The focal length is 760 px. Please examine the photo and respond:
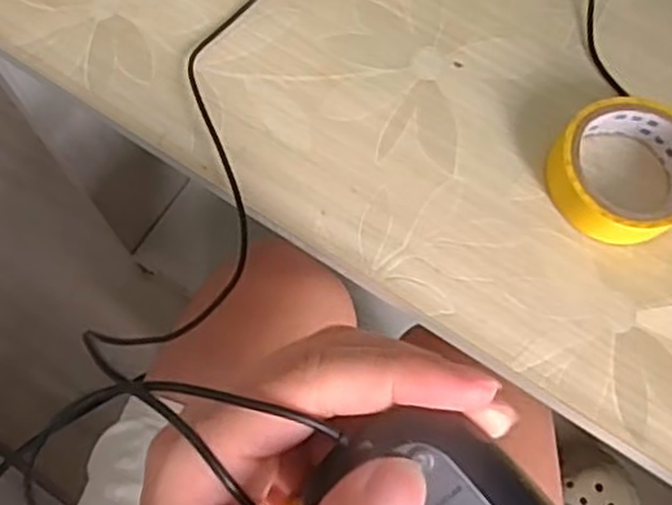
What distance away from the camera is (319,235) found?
33.7 cm

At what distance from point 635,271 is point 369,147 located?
12.6 cm

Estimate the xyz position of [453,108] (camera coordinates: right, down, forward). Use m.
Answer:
(0.053, -0.068, 0.355)

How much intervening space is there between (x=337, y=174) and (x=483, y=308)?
8.5 centimetres

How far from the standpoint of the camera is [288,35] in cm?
35.8

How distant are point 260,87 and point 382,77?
0.190ft

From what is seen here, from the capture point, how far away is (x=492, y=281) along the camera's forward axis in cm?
33.6

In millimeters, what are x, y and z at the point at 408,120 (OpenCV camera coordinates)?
(32, -62, 351)

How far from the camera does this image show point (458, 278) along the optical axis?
0.34 m

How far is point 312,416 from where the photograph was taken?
0.20 metres

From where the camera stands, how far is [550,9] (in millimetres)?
374

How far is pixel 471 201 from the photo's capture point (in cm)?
34.5

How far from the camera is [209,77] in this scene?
0.35m

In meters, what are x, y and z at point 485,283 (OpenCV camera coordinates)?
(0.063, 0.012, 0.336)

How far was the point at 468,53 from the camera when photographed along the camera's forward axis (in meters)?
0.36

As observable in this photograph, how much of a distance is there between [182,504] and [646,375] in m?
0.22
